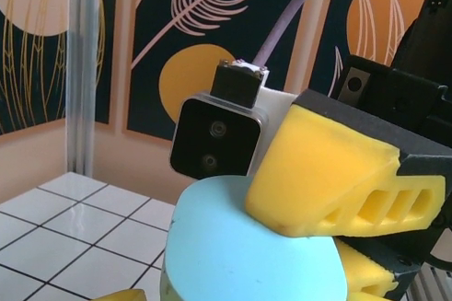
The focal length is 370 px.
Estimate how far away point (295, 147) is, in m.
0.09
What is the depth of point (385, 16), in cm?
59.1
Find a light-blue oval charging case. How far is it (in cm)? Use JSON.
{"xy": [253, 297], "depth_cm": 6.9}
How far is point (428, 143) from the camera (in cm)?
10.8
